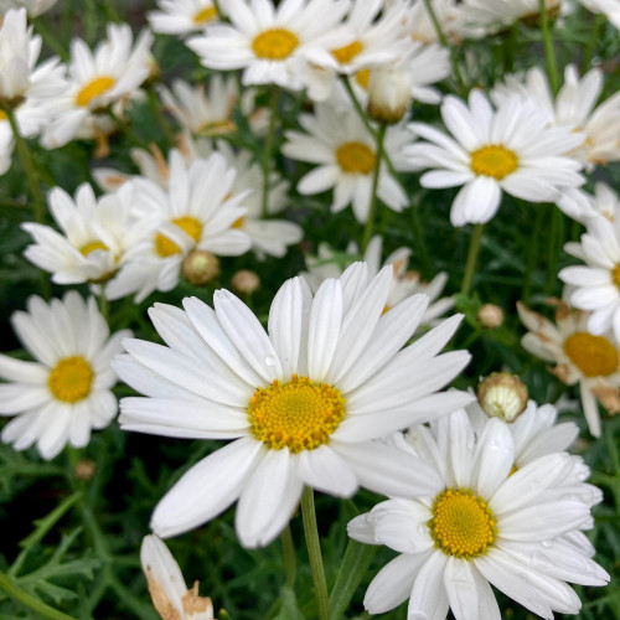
camera distance: the thin stalk seen at (269, 148) less than point (465, 521)? (yes/no) No
Can you tell how far the white daisy flower seen at (289, 397) is from the camera? (Unit: millimetres) The camera is 188 mm from the white daisy flower seen at (289, 397).
The flower disc floret seen at (295, 413) is how far from point (511, 109)? (Unit: millimetres) Roughly 110 mm.
which one closer to camera, the partially open bud seen at (388, 94) or the flower disc floret seen at (295, 413)? Closer: the flower disc floret
Checking: how far is point (511, 109) from my camera right now? (Unit: millimetres) 263 mm or so.
